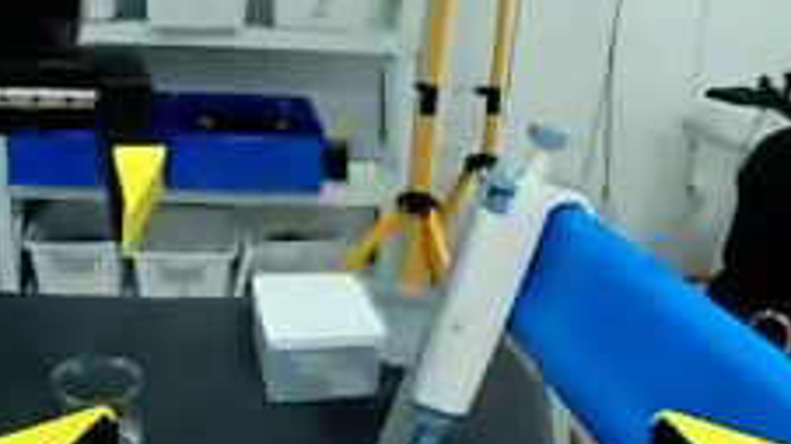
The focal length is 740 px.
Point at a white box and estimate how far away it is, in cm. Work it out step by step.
Pixel: (316, 323)
Edge pixels: (258, 341), (384, 332)
Apparent span = √((384 - 258)² + (341 - 332)²) = 126 px
Actual span ≈ 10.8 cm
Distance = focal length · actual span / apparent span = 740 · 10.8 / 126 = 63.4 cm
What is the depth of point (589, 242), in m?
0.305
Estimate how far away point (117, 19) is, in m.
1.853
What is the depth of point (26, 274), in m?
2.011
